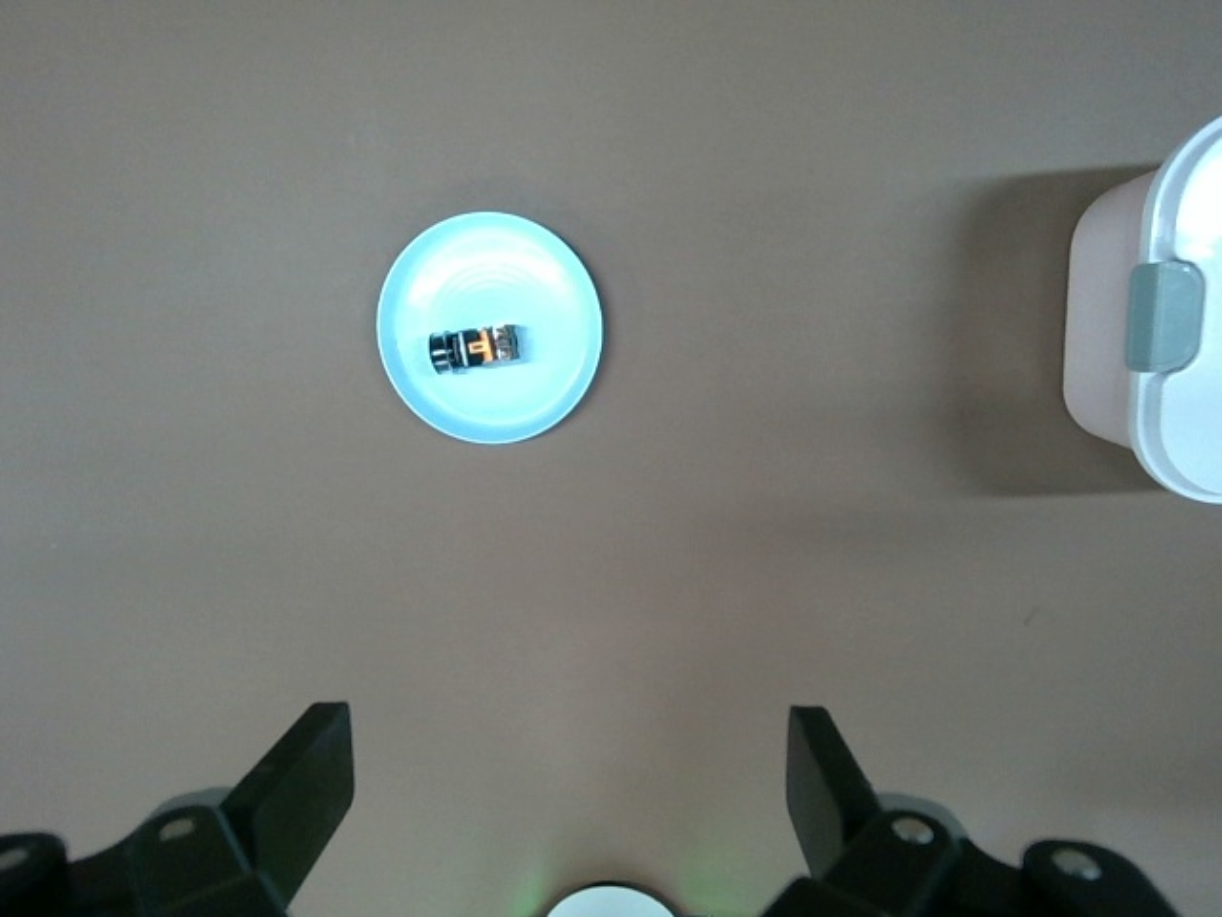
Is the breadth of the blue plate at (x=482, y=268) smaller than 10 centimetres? Nope.
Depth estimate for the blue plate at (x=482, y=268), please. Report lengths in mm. Around 605 millimetres.
